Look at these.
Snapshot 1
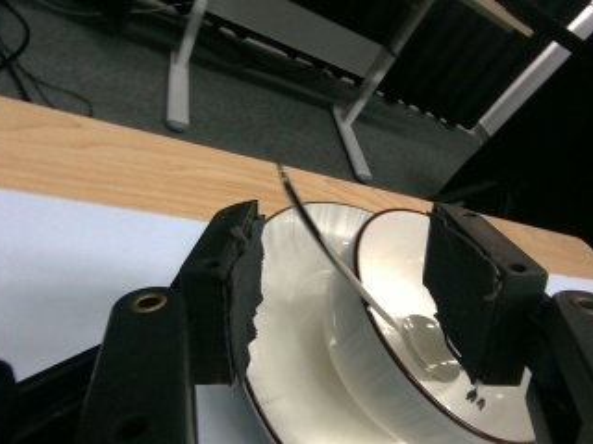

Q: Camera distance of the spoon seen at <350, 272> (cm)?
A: 16.0
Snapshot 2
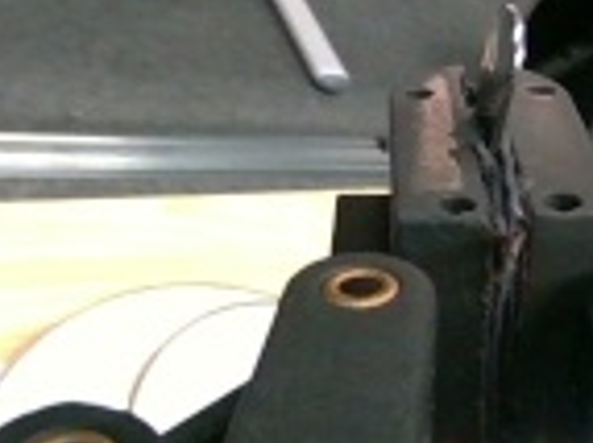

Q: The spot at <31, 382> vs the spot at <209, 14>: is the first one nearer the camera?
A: Yes
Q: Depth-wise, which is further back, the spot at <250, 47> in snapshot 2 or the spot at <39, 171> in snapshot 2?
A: spot at <250, 47> in snapshot 2
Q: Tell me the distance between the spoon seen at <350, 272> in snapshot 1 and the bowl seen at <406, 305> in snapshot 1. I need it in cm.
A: 6.6
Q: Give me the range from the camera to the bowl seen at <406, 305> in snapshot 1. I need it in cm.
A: 21.0
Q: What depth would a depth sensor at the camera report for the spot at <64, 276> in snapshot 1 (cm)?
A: 17.8
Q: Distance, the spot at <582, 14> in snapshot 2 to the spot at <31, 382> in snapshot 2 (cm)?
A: 144.7
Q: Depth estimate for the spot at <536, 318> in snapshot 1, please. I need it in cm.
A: 7.2
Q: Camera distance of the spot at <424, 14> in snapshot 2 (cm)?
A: 207.2
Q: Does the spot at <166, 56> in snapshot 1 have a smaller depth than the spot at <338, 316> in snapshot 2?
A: No
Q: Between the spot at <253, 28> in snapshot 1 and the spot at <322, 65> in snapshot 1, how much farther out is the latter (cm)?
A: 61.0
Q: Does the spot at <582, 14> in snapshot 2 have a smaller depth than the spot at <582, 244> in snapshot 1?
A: No
